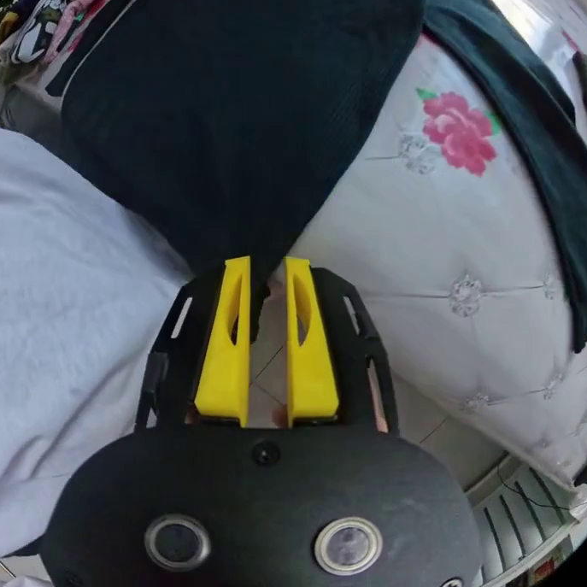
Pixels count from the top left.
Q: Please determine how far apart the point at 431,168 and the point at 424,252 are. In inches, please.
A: 3 inches
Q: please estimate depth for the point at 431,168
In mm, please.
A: 187 millimetres
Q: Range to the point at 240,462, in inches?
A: 2 inches
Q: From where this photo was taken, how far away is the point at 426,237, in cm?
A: 20 centimetres
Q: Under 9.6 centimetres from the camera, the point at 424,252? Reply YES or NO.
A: NO
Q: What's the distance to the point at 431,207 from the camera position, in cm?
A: 19 centimetres
